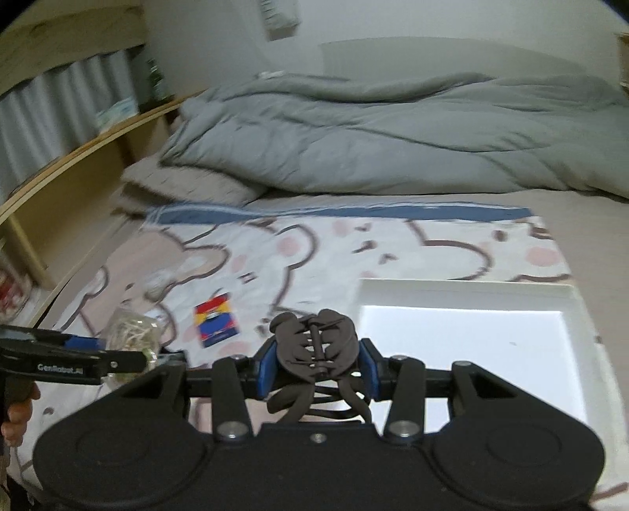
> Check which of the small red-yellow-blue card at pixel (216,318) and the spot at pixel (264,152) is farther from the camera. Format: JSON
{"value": "spot at pixel (264,152)"}
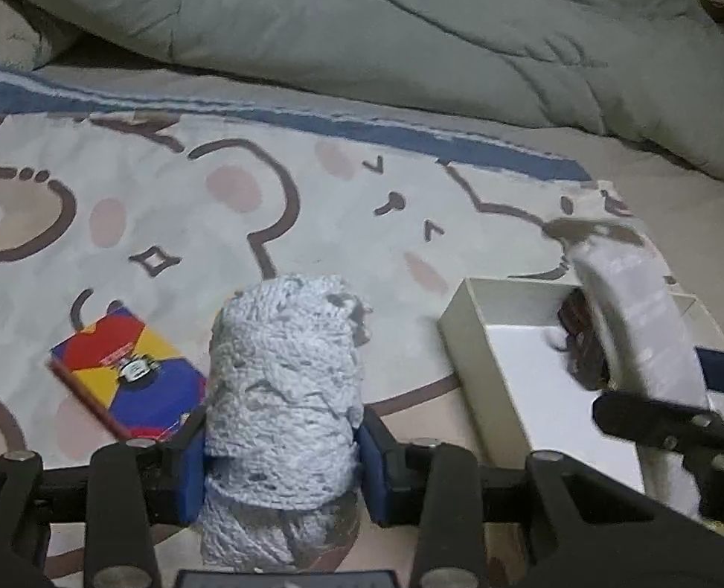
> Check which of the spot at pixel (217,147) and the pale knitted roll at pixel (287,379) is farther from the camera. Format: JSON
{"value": "spot at pixel (217,147)"}
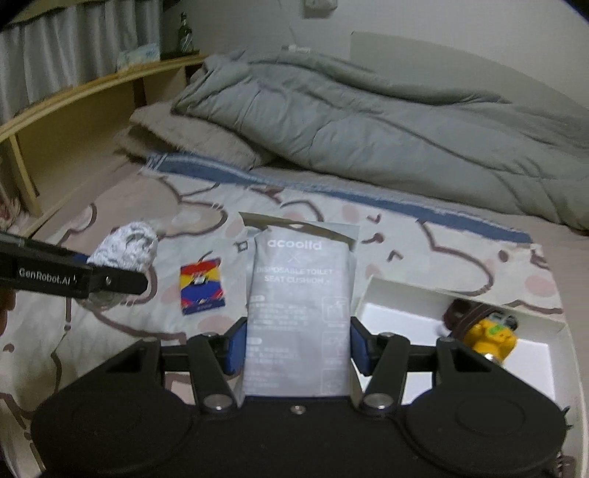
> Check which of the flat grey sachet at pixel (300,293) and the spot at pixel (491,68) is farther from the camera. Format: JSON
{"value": "spot at pixel (491,68)"}
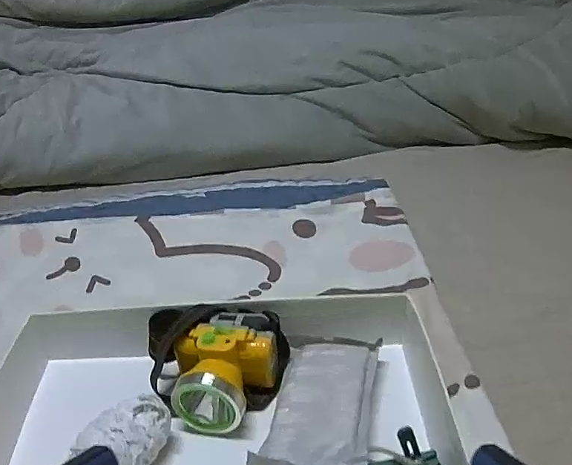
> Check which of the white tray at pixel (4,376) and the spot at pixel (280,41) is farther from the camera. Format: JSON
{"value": "spot at pixel (280,41)"}
